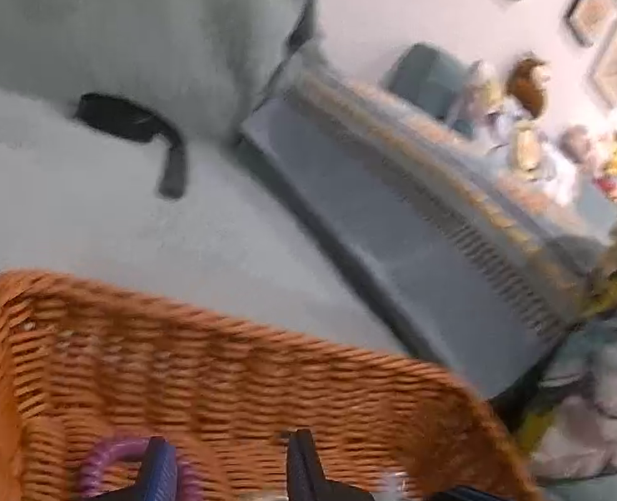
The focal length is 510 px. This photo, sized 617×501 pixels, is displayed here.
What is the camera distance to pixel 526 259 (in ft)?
1.706

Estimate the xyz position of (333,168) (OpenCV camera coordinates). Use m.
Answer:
(0.039, -0.125, 0.776)

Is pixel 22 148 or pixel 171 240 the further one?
pixel 22 148

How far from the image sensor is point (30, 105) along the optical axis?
2.243 ft

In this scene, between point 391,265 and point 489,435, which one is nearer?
point 489,435

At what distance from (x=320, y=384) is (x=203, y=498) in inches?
3.64

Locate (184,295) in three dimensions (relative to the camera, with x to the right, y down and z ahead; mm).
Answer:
(-94, 34, 379)

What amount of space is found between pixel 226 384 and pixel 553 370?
0.334 m

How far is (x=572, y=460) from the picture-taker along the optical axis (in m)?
0.385

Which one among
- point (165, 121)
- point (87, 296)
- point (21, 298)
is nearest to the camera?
point (21, 298)

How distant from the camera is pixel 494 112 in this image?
1.189m

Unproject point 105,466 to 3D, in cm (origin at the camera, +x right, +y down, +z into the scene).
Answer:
(-8.0, 8.6, 18.0)

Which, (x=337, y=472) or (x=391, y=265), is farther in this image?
(x=391, y=265)

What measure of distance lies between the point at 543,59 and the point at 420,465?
166.8 centimetres

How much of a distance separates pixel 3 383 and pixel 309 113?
77.9 cm

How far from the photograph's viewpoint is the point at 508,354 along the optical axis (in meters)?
0.480

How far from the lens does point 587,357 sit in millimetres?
397

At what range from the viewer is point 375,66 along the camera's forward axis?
1311 millimetres

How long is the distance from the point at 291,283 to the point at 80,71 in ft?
1.864

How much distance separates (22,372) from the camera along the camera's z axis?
189 mm

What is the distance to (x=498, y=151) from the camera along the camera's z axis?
3.962 ft

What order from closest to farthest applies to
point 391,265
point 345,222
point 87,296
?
point 87,296 < point 391,265 < point 345,222

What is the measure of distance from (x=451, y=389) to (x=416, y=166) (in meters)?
0.424
